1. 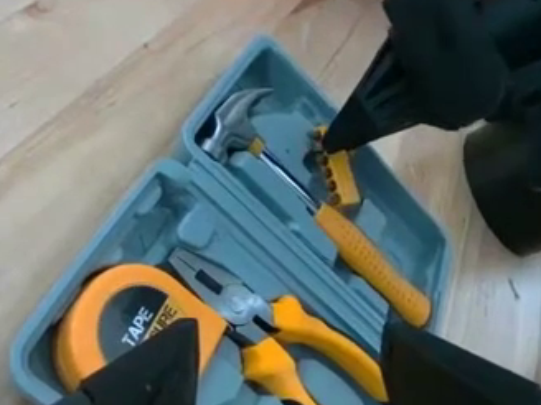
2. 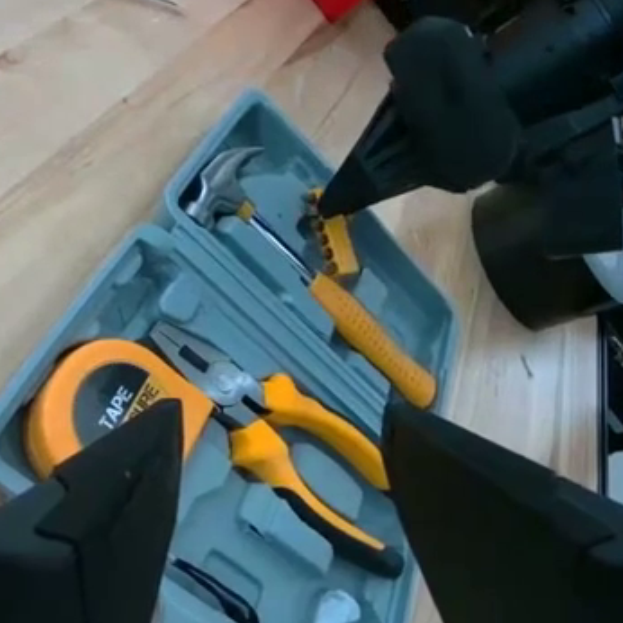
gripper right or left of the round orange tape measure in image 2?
Right.

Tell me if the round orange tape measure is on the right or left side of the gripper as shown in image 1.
Left.

